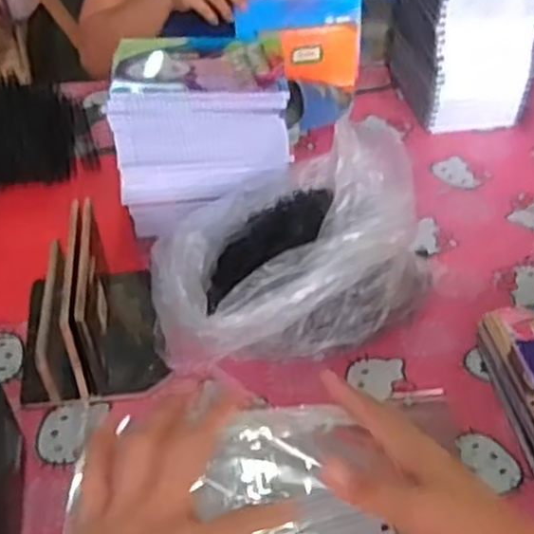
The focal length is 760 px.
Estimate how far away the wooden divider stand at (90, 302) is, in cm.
80.5
